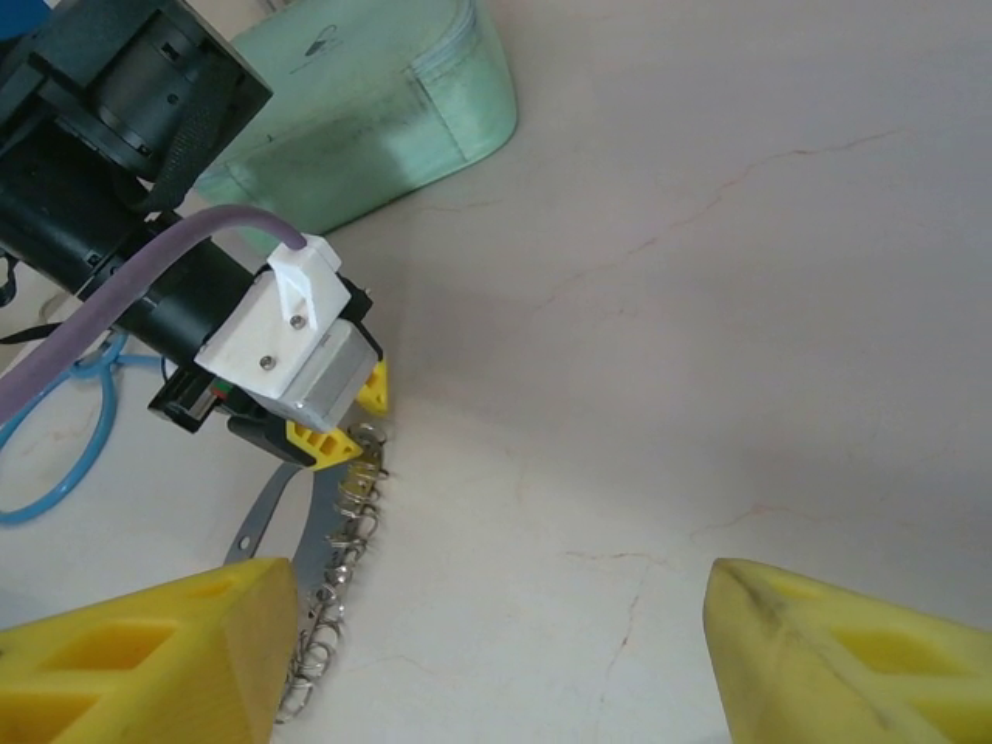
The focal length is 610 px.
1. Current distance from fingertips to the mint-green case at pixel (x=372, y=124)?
399 mm
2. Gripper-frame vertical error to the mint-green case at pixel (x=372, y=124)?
36 mm up
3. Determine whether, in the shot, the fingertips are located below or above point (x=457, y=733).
above
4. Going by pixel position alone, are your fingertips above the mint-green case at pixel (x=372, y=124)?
no
